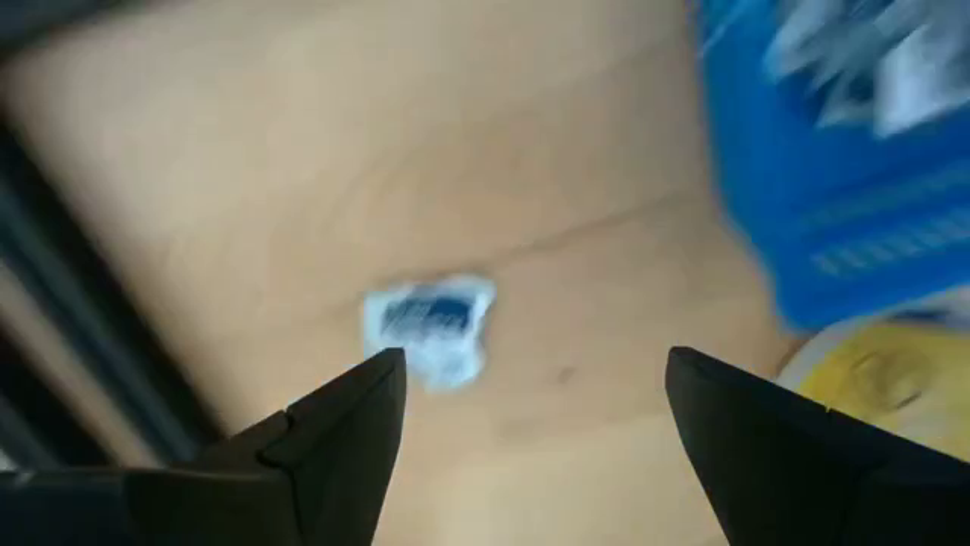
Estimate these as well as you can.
[request] Is the blue tray @ (849, 182) neither right of the centre nor in the exact middle of the photo?
a) yes b) no
[reply] b)
[request] Sliding the blue tray @ (849, 182) straight sideways out of the frame, which way is the longer trip, right or left?
a) right b) left
[reply] b)
